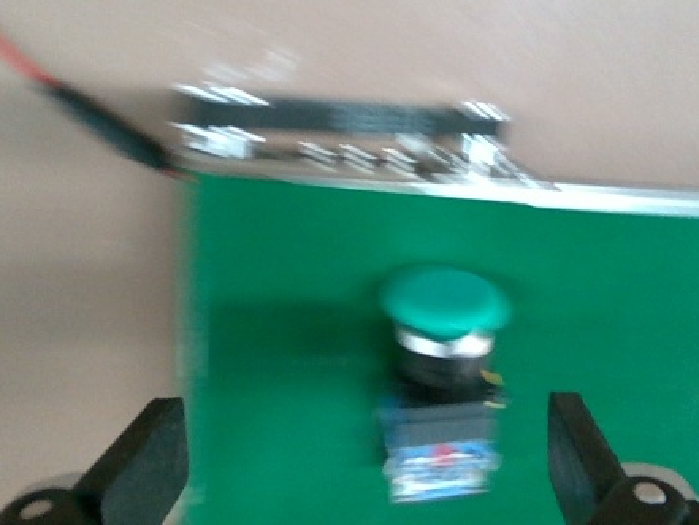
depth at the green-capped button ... 22 centimeters
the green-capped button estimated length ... 5 centimeters
